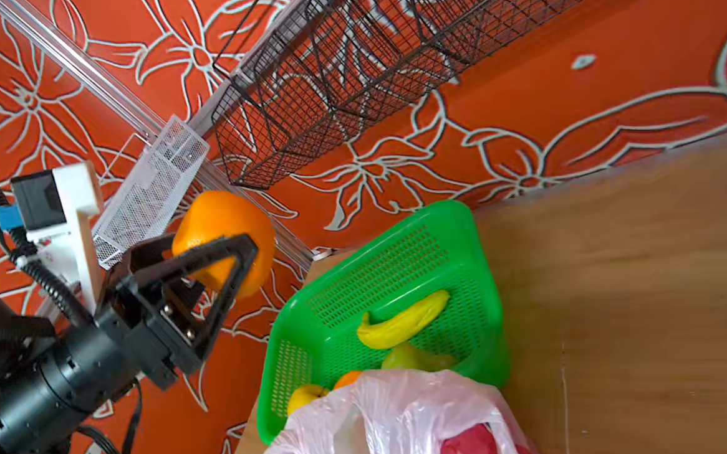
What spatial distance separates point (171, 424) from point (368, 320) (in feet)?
1.366

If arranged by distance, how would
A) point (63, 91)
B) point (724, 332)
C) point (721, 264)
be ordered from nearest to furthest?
point (724, 332) → point (721, 264) → point (63, 91)

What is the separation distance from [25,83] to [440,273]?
0.771 metres

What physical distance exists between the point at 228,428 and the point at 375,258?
457mm

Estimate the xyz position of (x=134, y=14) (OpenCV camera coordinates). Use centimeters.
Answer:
(-35.9, -31.6, 62.5)

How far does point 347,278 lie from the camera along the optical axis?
70.2 cm

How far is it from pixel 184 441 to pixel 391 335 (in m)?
0.451

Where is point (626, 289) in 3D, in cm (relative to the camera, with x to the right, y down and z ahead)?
(25.6, 6.4, 50.3)

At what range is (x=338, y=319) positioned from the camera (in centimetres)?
73.8

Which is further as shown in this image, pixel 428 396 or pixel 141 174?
pixel 141 174

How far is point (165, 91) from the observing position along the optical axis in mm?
732

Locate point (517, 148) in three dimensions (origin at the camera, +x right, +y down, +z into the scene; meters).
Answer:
(0.197, -0.096, 0.655)

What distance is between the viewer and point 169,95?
73.6 centimetres

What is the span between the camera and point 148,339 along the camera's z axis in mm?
223

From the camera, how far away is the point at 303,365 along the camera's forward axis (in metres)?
0.714

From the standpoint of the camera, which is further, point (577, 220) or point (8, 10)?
point (8, 10)

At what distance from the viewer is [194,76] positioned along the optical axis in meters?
0.687

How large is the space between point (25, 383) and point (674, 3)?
0.630 meters

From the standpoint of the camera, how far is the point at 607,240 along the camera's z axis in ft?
1.813

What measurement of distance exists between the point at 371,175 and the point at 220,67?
0.305m

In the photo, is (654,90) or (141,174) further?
(141,174)

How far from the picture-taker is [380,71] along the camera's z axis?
0.610 meters

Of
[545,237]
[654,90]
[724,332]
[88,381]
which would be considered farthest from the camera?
[545,237]
